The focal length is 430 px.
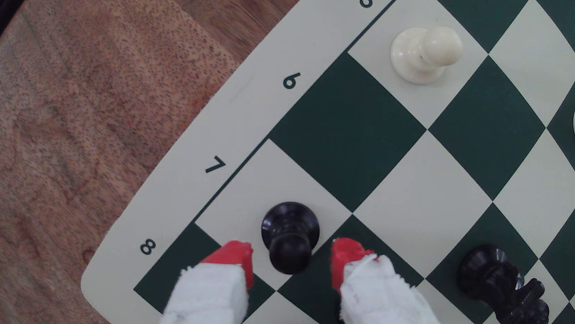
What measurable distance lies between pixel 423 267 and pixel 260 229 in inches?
2.32

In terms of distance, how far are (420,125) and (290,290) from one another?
7.1 centimetres

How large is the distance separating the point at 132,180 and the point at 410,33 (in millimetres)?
105

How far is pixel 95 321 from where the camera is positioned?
0.480 ft

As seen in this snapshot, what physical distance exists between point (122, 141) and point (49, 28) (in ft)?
0.187

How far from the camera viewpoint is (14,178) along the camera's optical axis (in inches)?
5.46

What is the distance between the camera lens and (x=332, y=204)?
13.9 cm

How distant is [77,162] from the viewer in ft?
0.453

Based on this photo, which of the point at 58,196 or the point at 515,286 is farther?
the point at 58,196

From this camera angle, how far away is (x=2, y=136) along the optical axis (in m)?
0.137

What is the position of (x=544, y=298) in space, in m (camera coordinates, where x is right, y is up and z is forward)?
(0.111, -0.059, 0.145)

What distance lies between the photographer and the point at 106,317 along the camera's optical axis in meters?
0.145

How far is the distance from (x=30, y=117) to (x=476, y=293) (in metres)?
0.178

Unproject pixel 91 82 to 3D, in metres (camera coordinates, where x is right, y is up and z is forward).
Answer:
(-0.069, 0.028, 0.135)

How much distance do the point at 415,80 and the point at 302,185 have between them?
50mm

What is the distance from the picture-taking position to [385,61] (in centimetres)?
13.3

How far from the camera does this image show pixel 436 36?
0.346ft

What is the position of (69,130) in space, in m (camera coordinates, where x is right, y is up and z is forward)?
(-0.079, 0.012, 0.137)

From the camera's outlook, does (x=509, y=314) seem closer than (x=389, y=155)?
Yes

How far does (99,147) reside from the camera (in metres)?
0.137
